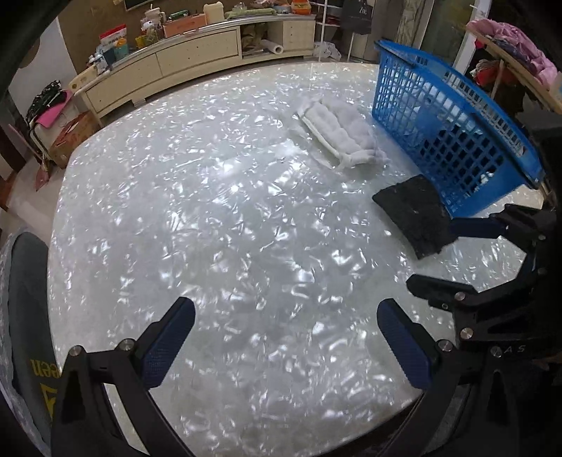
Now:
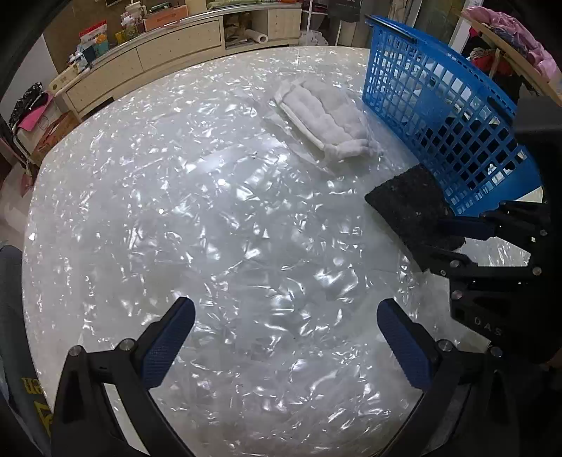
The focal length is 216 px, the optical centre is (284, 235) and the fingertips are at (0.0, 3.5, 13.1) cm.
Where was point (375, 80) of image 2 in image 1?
[383, 98]
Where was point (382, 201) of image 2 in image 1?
[387, 201]
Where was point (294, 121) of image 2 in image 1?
[314, 133]
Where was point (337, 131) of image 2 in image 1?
[350, 142]
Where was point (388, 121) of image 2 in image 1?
[393, 133]
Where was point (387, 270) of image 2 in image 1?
[389, 254]
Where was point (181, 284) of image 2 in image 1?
[221, 259]
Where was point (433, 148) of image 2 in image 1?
[429, 157]
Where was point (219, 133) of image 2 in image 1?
[251, 140]
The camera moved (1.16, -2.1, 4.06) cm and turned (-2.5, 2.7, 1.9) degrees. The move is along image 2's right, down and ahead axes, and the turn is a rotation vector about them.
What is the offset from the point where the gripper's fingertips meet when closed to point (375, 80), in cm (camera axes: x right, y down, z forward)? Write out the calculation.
In image 1: (383, 98)
Lens distortion: too large to triangulate
Depth ≈ 19.3 cm
Right of the camera ≈ 11.0 cm
Down from the camera ≈ -18.7 cm
Offset = (right, down, depth) − fingertips = (11.0, -18.7, 19.3) − (0.0, 3.5, 13.1) = (11.0, -22.2, 6.2) cm
If I closed now, would that point be between the fingertips? no
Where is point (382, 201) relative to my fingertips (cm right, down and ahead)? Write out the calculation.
In image 1: (387, 201)
Lens distortion: too large to triangulate
Depth ≈ 16.8 cm
Right of the camera ≈ 8.3 cm
Down from the camera ≈ -2.8 cm
Offset = (right, down, depth) − fingertips = (8.3, -2.8, 16.8) − (0.0, 3.5, 13.1) = (8.3, -6.3, 3.7) cm
If I closed now, would that point be between the fingertips? no
